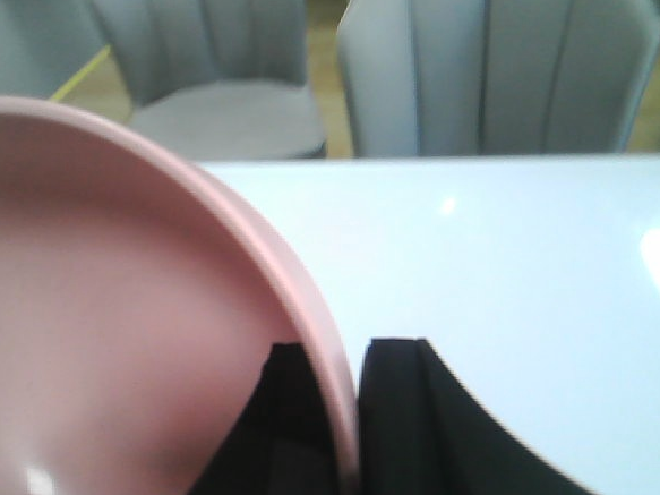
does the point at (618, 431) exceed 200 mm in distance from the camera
Yes.

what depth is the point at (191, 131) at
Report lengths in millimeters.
1303

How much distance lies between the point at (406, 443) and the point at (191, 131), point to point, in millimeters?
1296

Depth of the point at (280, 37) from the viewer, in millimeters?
1345

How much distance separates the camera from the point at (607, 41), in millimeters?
820

